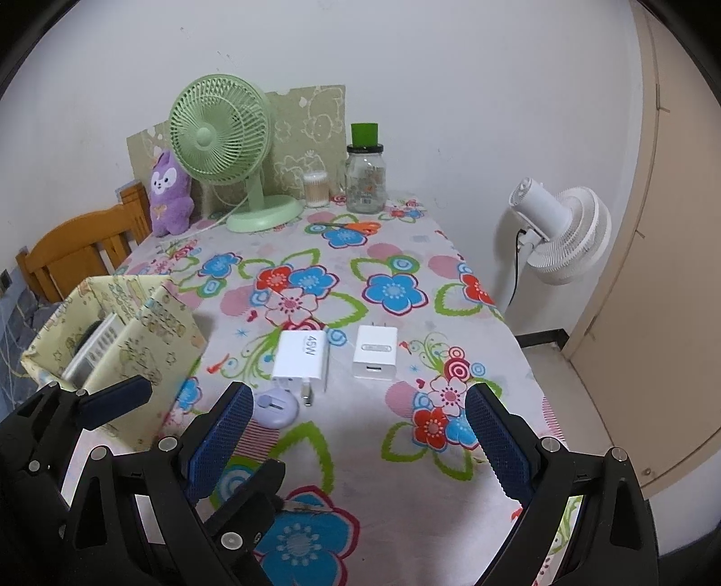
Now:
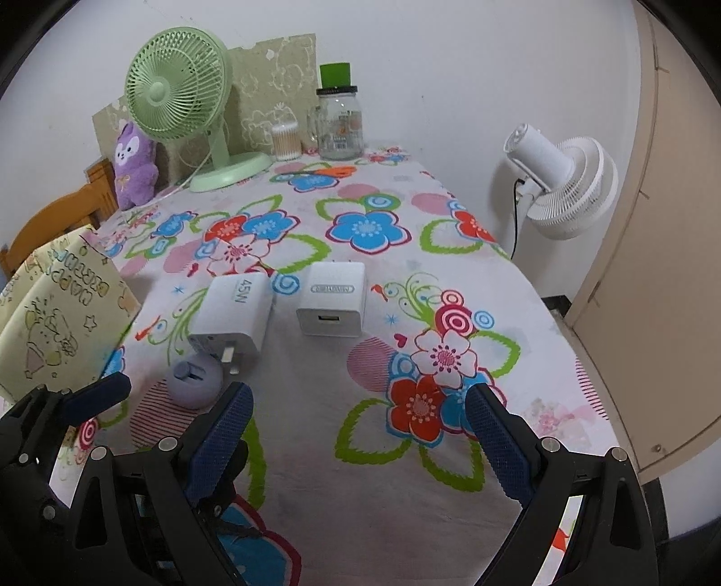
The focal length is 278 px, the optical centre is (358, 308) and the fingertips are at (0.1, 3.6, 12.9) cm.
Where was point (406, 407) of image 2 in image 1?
[424, 427]
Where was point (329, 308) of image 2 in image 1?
[375, 362]
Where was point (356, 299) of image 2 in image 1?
[393, 356]
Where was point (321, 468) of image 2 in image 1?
[372, 465]
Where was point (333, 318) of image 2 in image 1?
[377, 368]
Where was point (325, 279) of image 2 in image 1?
[370, 340]
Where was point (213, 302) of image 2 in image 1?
[287, 352]
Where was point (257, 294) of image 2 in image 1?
[321, 348]
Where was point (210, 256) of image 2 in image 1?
[265, 305]
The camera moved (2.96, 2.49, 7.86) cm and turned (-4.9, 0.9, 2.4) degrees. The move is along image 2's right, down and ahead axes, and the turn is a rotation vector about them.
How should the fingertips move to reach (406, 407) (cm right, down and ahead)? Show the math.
In image 1: (424, 427)
Lens distortion: too large to triangulate
Depth ≈ 13.8 cm
Right of the camera ≈ 2.5 cm
Down from the camera ≈ 5.2 cm
Offset = (right, down, depth) - fingertips = (2.5, 5.2, 13.8) - (0.1, 3.6, 12.9) = (2.4, 1.6, 0.9) cm
Between the fingers? maybe
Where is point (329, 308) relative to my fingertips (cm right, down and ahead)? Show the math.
In image 1: (375, 362)
Lens distortion: small
With the camera's turn undone = (375, 362) rotated by (4.9, -0.9, -2.4) degrees = (372, 337)
Parallax in x = 372 - 329 = 43 px
Pixels from centre = 372 - 358 = 14 px
Depth = (focal length · move right - pixels from centre · move ahead) / parallax = (278 · 2.96 - 14 · 7.86) / 43 = (822.88 - 110.04) / 43 = 712.84 / 43 = 16.6 cm
Right of the camera = (x - centre x) · depth / focal length = (329 - 358) · 16.6 / 278 = -1.7 cm
Down from the camera = (y - centre y) · depth / focal length = (308 - 308) · 16.6 / 278 = 0.0 cm
Offset = (right, down, depth) - fingertips = (-1.7, 0.0, 16.6) - (0.1, 3.6, 12.9) = (-1.8, -3.6, 3.7) cm
Between the fingers? no
